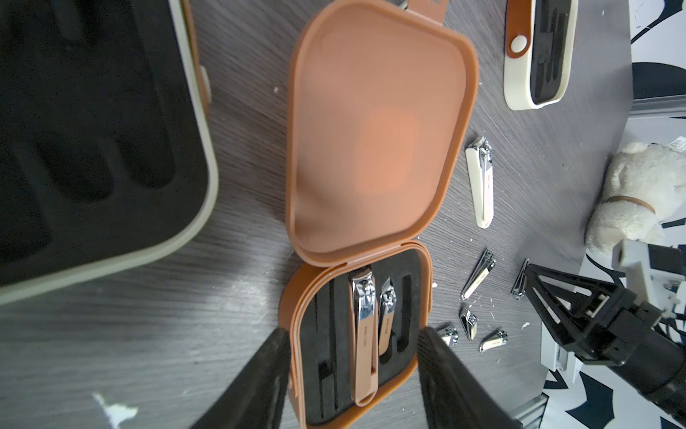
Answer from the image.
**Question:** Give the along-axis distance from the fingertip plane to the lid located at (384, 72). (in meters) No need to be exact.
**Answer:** 0.05 meters

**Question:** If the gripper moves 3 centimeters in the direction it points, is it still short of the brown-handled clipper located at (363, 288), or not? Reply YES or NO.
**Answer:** YES

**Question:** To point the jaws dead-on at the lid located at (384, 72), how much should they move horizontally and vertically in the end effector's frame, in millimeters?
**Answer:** 15 millimeters right, 90 millimeters up

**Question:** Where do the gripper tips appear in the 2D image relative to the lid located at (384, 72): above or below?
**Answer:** below

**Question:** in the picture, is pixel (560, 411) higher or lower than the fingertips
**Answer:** lower

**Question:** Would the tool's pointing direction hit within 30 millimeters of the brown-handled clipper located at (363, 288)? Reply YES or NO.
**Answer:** YES

